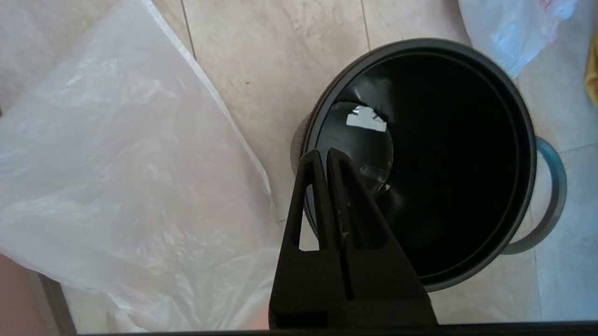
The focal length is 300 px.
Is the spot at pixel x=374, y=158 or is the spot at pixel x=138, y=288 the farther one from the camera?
spot at pixel x=374, y=158
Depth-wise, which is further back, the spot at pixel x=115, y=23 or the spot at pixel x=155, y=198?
spot at pixel x=115, y=23
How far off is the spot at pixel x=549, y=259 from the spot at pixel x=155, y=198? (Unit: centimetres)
79.7
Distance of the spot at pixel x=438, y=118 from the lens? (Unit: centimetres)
41.9
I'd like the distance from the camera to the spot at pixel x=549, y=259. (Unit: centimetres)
66.5
